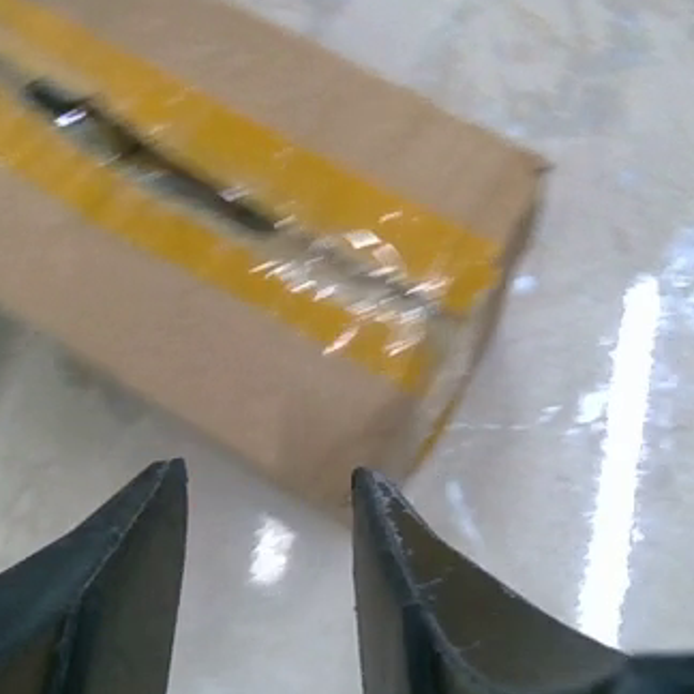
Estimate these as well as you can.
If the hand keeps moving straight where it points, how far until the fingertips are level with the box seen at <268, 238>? About 9 centimeters
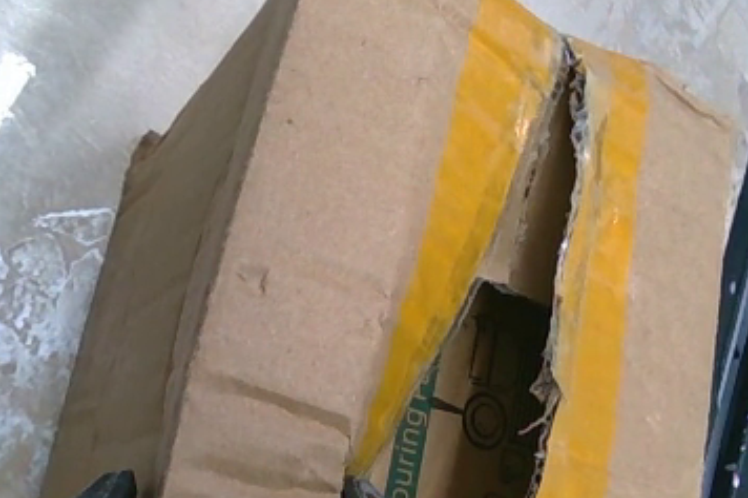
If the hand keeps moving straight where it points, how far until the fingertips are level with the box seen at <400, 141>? About 5 centimeters
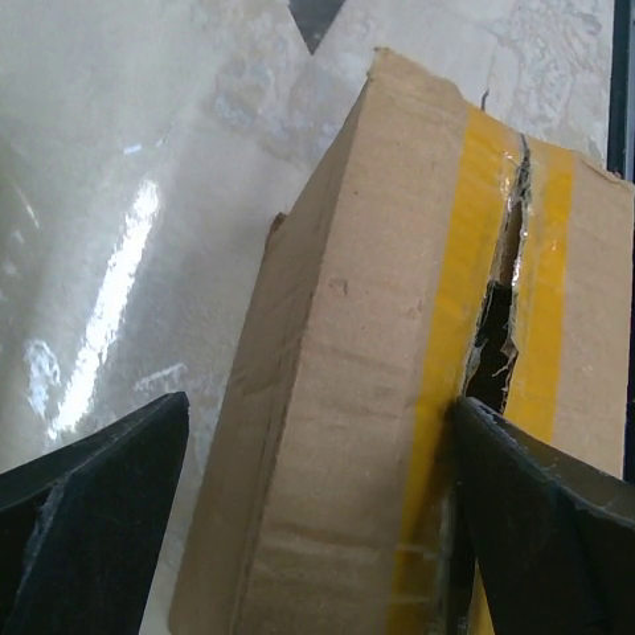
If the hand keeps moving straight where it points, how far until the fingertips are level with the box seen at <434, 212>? About 4 centimeters
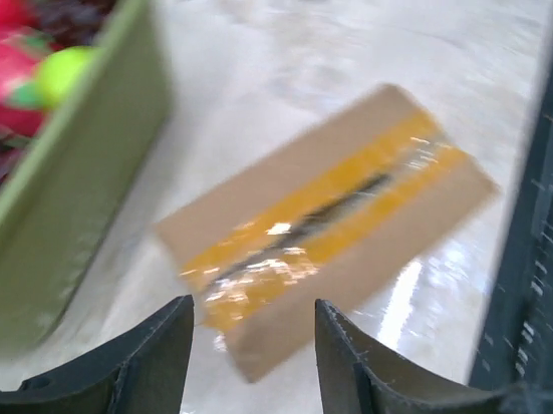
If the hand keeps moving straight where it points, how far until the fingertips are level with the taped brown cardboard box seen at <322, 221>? About 9 centimeters
